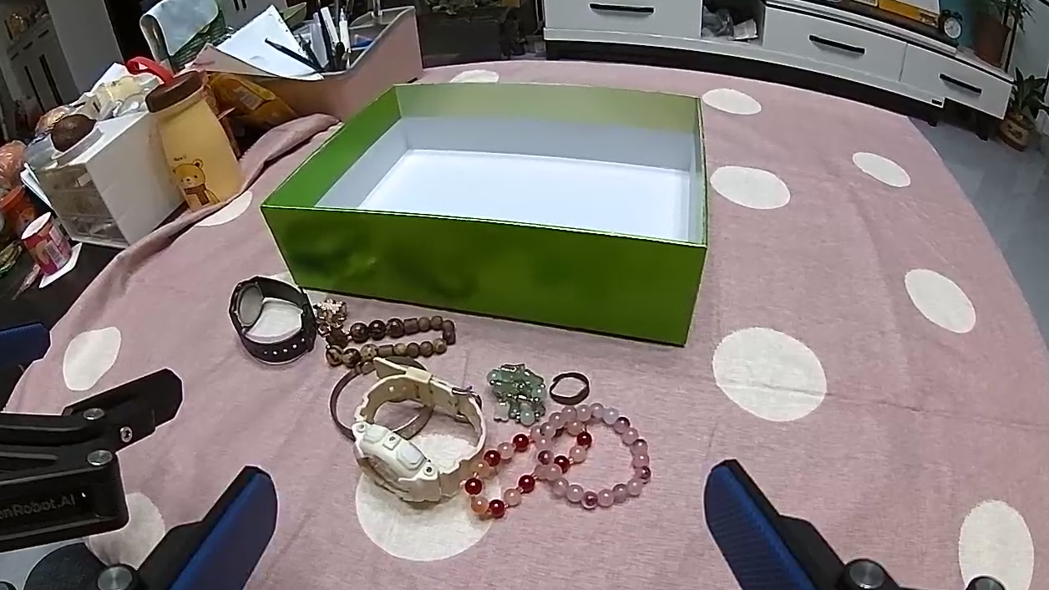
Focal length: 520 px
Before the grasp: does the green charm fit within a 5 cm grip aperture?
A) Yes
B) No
A
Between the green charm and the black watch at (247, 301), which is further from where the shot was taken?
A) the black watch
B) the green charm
A
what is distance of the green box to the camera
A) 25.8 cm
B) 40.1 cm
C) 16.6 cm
B
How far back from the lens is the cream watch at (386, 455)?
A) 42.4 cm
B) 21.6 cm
B
